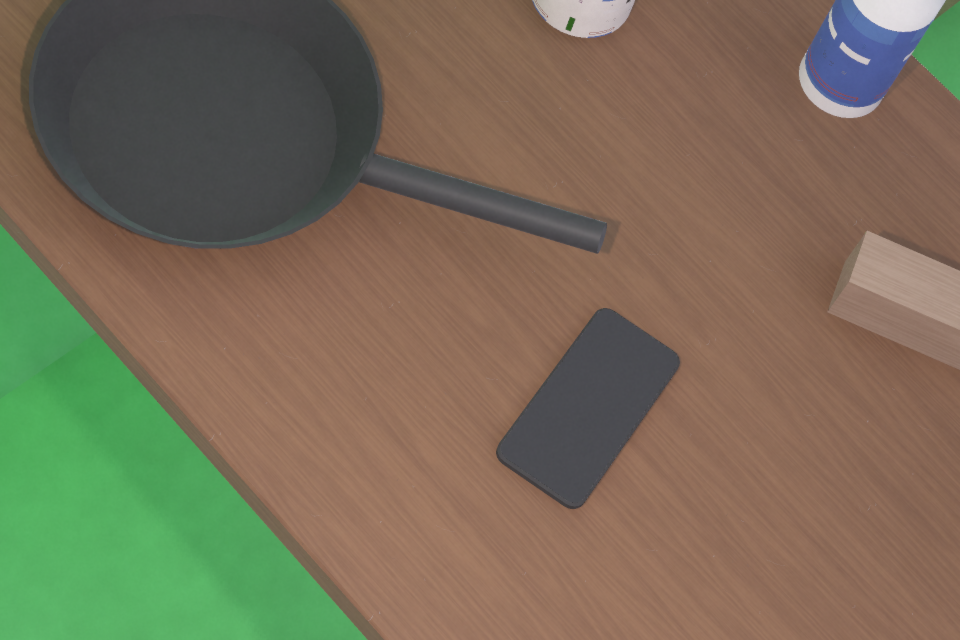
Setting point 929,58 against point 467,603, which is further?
point 929,58

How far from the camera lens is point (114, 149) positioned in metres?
1.484

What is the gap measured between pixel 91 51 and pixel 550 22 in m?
0.336

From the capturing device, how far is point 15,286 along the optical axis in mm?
2173

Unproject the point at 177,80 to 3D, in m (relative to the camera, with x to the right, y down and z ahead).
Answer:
(-0.213, -0.169, 1.517)

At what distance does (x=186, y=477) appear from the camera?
2375 mm

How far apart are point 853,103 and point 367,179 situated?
0.379m

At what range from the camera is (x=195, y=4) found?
1.540 meters

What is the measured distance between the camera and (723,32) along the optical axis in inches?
64.05

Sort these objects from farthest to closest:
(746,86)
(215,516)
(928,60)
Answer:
(928,60) → (215,516) → (746,86)

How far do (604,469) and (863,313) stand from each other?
22.8cm

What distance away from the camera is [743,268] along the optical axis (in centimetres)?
153.7

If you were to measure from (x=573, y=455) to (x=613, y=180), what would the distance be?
22.4 cm

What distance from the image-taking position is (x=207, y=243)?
1.434 metres

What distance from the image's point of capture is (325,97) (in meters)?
1.533

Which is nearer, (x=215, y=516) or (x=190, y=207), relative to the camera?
(x=190, y=207)

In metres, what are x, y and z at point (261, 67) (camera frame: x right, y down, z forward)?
(-0.155, -0.180, 1.535)
